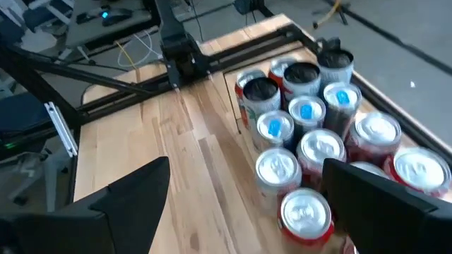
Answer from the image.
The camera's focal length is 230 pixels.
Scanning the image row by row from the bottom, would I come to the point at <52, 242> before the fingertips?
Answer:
Yes.
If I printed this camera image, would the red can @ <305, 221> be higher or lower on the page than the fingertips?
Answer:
The red can @ <305, 221> is lower in the camera image.
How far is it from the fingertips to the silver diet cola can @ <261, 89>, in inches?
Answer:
Around 9.8 in, I'd say.
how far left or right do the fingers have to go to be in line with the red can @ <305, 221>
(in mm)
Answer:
Approximately 71 mm to the right.
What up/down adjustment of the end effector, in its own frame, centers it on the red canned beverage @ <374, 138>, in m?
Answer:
Go 0.063 m down.
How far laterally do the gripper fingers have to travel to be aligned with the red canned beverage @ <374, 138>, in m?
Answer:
Best guess: 0.178 m to the right.
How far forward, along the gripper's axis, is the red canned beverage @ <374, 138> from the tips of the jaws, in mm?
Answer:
177 mm forward.
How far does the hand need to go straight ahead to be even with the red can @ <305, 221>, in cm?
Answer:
About 10.1 cm along the axis.
